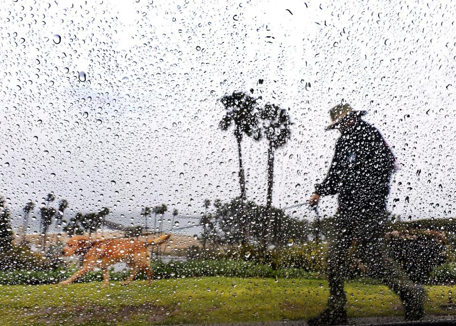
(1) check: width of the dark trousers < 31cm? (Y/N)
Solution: N
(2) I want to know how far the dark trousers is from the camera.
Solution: 352cm
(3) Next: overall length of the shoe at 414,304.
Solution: 28cm
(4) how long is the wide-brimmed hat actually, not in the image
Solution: 34cm
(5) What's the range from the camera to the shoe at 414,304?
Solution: 361cm
